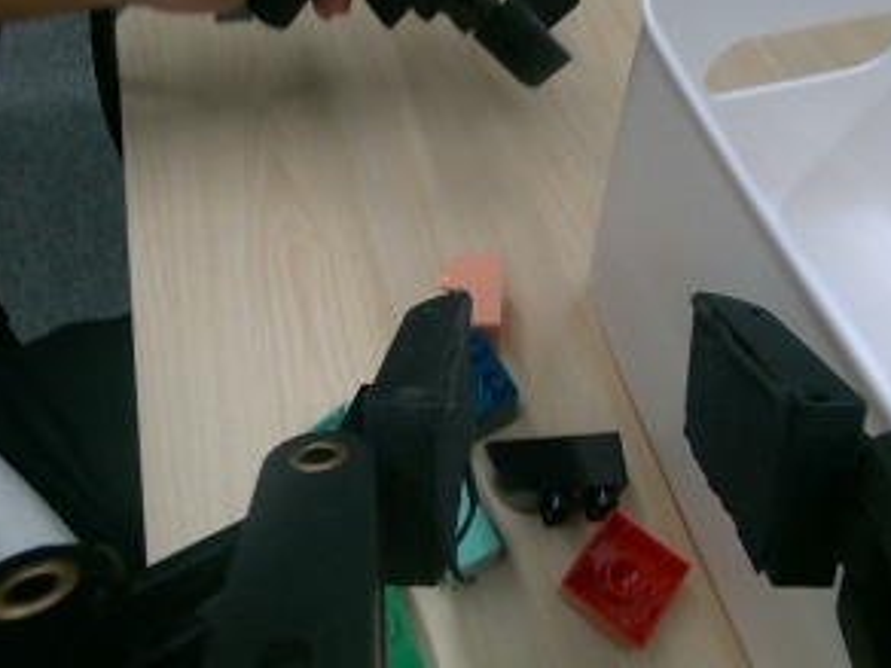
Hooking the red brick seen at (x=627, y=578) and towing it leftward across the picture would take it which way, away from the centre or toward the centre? Toward the centre
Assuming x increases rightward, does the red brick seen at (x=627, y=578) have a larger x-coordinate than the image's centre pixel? Yes
